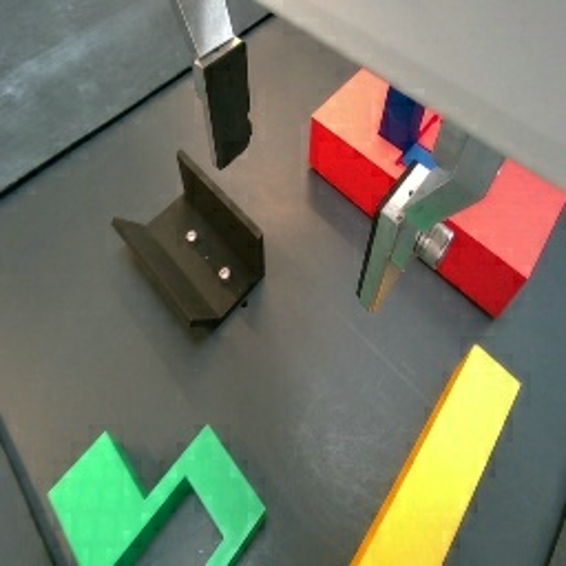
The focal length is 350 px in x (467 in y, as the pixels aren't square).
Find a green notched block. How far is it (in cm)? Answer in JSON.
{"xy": [107, 518], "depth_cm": 22.5}
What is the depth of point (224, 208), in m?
0.322
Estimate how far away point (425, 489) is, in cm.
22.6
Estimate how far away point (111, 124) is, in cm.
44.1
